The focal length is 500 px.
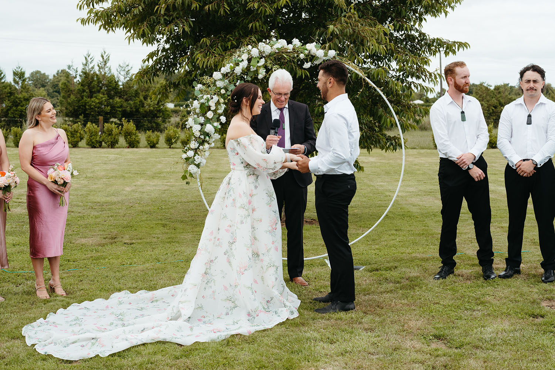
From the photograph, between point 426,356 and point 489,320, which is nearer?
point 426,356

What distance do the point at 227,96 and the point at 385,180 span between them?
12.1 m

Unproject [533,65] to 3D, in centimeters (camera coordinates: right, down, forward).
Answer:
(286, -134, 555)

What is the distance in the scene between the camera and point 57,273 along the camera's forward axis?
5.62 metres

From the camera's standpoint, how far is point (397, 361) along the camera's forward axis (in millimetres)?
3686

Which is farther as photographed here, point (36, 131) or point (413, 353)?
point (36, 131)

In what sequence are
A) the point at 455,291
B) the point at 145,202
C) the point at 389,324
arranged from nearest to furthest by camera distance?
the point at 389,324 < the point at 455,291 < the point at 145,202

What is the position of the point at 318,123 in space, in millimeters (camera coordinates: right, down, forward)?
(745, -1118, 8977)

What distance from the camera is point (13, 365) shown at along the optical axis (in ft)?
12.3

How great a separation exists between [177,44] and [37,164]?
14.4 feet

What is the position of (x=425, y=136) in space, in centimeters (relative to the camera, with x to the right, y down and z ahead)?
(953, -311, 3206)

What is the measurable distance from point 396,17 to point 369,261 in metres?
4.71

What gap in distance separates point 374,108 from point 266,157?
4607 mm

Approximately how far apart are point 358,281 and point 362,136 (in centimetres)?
425

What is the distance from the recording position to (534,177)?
18.3 feet

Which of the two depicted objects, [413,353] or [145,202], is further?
[145,202]

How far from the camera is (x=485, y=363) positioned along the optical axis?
3611 millimetres

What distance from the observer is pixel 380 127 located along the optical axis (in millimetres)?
9727

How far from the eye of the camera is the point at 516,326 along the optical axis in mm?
4277

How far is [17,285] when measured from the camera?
587 cm

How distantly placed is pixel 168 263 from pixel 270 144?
277 centimetres

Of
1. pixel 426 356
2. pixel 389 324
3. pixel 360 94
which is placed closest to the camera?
pixel 426 356

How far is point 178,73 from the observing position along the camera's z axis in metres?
10.4
